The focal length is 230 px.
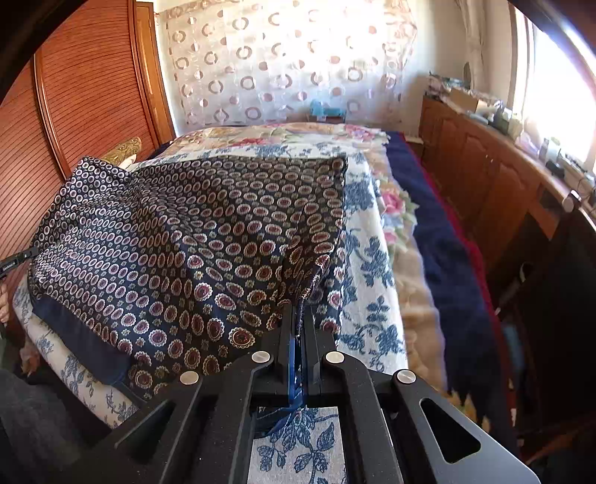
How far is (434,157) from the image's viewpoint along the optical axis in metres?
1.302

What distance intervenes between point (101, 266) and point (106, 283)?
0.140 ft

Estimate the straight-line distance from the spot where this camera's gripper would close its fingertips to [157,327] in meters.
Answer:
0.141

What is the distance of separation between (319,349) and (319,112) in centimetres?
197.7

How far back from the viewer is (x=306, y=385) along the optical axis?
0.067 meters

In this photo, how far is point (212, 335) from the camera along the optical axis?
162 millimetres

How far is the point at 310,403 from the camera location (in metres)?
0.064

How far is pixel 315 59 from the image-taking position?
52.00 inches

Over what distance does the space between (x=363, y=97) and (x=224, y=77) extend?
114.7cm

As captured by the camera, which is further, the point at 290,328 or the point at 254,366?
the point at 290,328

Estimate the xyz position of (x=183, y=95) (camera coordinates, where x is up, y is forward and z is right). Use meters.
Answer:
(1.407, 1.511, -0.997)

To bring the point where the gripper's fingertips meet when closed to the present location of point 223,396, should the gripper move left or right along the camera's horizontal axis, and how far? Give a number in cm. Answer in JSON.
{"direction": "left", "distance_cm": 2.2}

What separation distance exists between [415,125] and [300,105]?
1.001 m

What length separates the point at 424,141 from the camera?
1397 millimetres

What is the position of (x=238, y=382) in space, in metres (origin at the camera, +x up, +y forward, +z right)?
(-0.040, 0.063, -0.018)

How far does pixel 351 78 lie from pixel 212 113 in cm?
119.9

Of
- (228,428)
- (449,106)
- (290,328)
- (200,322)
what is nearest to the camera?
(228,428)

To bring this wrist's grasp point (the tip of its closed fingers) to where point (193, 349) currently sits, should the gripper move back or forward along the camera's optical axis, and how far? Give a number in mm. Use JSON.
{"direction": "forward", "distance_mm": 32}

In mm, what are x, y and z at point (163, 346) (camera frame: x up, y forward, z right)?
(-79, 166, -115)

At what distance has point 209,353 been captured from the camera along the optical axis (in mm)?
157

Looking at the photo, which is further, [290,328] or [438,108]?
[438,108]

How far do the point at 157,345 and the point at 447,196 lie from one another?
1.551m

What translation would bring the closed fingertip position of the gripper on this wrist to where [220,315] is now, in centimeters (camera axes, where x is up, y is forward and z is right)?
(-1.1, 4.2, -6.0)

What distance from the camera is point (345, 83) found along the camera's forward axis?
4.737 ft

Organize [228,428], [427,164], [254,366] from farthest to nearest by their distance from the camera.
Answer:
[427,164], [254,366], [228,428]

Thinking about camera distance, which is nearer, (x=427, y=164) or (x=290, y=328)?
(x=290, y=328)

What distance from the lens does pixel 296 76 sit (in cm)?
143.6
